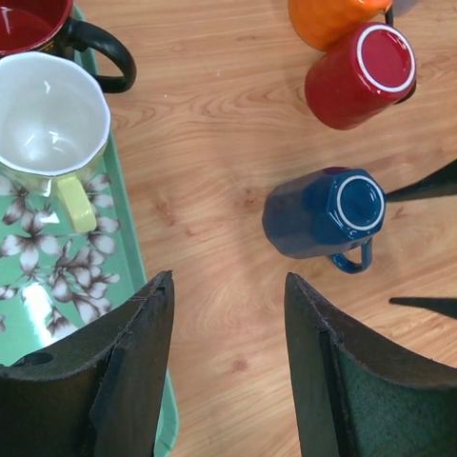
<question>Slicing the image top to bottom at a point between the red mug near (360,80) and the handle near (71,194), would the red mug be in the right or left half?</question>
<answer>right</answer>
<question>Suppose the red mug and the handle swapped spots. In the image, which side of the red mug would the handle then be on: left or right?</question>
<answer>right</answer>
